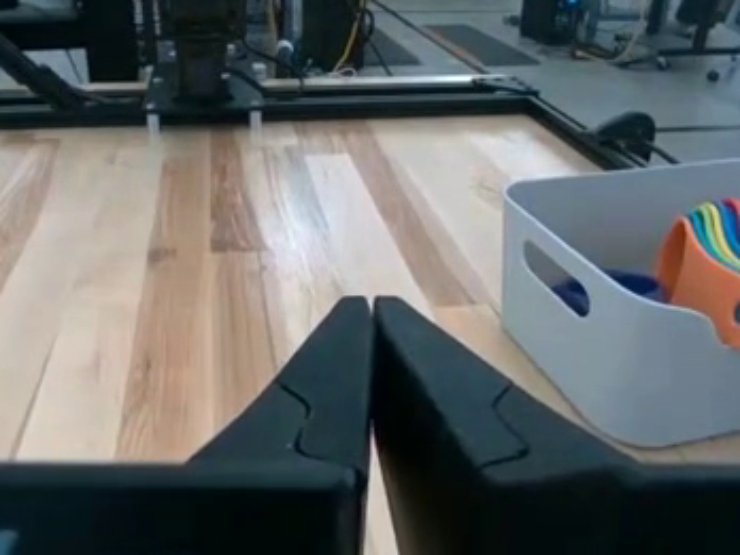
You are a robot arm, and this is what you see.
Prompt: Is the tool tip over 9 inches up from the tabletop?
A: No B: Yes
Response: A: No

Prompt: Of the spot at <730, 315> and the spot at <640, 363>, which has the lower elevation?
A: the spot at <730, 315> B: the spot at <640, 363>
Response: B: the spot at <640, 363>

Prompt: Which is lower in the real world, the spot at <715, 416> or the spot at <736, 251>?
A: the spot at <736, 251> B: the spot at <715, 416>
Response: B: the spot at <715, 416>

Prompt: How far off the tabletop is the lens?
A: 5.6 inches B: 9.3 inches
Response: B: 9.3 inches

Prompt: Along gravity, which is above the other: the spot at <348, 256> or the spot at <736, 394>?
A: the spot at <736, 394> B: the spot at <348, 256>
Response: A: the spot at <736, 394>

